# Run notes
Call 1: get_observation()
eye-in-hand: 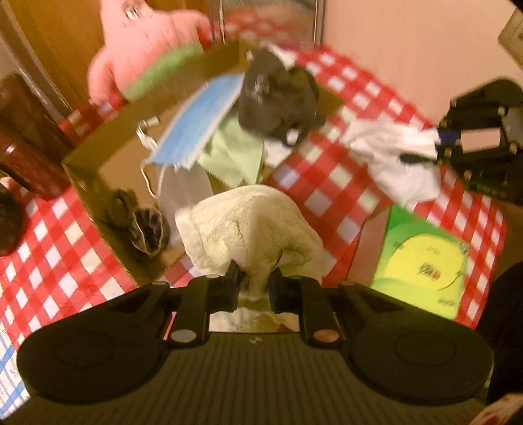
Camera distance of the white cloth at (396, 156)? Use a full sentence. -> In this image, the depth of the white cloth at (396, 156) is roughly 190 mm.
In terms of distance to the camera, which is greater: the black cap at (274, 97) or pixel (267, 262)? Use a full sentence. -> Between the black cap at (274, 97) and pixel (267, 262), the object deeper in the scene is the black cap at (274, 97).
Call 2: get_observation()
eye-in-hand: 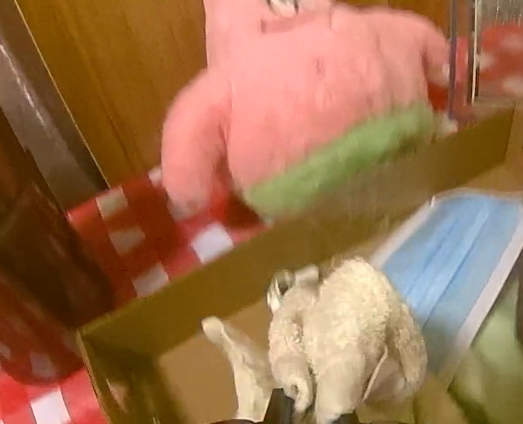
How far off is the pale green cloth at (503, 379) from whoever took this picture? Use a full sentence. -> Relative to the camera, the pale green cloth at (503, 379) sits at a depth of 227 mm.
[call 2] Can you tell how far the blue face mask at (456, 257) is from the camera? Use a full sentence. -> The image puts the blue face mask at (456, 257) at a depth of 285 mm.
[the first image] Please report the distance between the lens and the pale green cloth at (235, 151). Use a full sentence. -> From the lens, the pale green cloth at (235, 151) is about 283 mm away.
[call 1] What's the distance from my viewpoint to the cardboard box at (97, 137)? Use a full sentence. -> The range from the camera to the cardboard box at (97, 137) is 274 mm.
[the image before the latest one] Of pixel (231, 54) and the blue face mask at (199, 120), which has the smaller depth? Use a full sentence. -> Comparing pixel (231, 54) and the blue face mask at (199, 120), the smaller distance from the camera belongs to the blue face mask at (199, 120).
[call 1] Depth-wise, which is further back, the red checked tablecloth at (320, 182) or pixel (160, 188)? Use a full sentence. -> Of the red checked tablecloth at (320, 182) and pixel (160, 188), the more remote from the camera is the red checked tablecloth at (320, 182).
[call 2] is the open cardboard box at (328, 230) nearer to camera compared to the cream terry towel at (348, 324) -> nope
